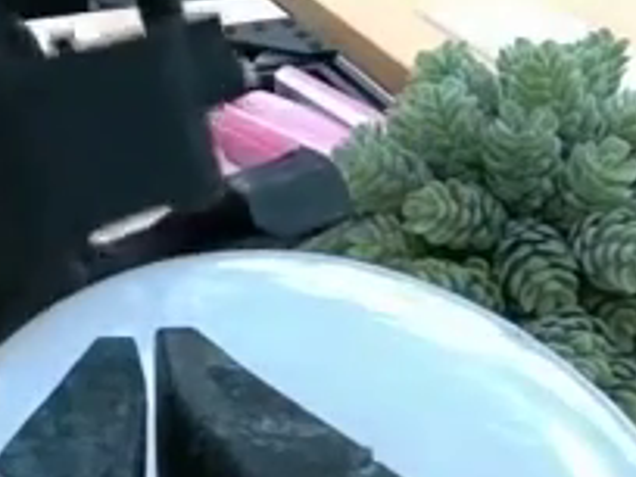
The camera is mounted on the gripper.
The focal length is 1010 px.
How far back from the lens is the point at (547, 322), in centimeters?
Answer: 28.6 centimeters
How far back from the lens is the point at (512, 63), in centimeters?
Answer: 30.9 centimeters
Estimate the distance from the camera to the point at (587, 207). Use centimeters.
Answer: 29.4 centimeters
